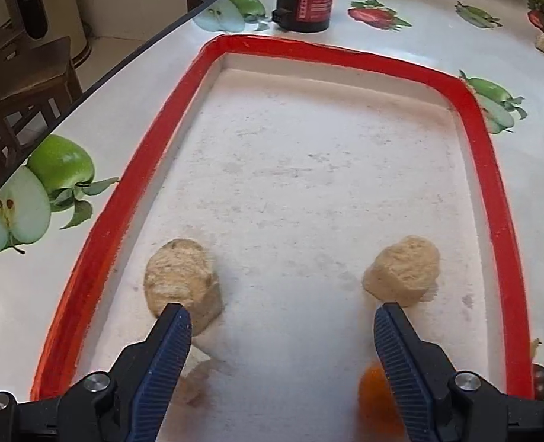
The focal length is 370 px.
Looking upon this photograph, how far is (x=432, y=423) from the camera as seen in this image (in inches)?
2.60

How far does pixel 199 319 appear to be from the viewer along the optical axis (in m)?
0.15

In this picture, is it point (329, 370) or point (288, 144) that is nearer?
point (329, 370)

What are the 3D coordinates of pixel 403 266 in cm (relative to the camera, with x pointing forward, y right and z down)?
(15.1, 5.7, 2.0)

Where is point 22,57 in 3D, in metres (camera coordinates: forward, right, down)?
(0.850, -0.773, -0.499)

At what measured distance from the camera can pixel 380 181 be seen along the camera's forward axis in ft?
0.71

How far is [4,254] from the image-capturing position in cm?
16.8

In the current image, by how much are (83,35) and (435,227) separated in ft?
6.75

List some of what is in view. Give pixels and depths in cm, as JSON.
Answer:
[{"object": "red-rimmed tray", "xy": [490, 159], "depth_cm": 20.2}, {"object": "orange", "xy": [374, 399], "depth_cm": 12.4}, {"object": "dark plum", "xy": [543, 381], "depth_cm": 12.8}, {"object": "smaller block", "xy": [197, 375], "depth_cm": 13.4}, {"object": "round beige chunk", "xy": [182, 280], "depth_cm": 14.6}]

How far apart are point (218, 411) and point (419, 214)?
0.502ft

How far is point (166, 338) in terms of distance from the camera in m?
0.10

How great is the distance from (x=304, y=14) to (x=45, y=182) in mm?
272

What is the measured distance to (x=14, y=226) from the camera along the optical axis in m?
0.18

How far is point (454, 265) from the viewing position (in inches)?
7.33

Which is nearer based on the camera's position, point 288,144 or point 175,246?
point 175,246

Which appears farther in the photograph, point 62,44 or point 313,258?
point 62,44

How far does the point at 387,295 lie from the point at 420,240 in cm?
3.0

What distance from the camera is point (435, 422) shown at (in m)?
0.07
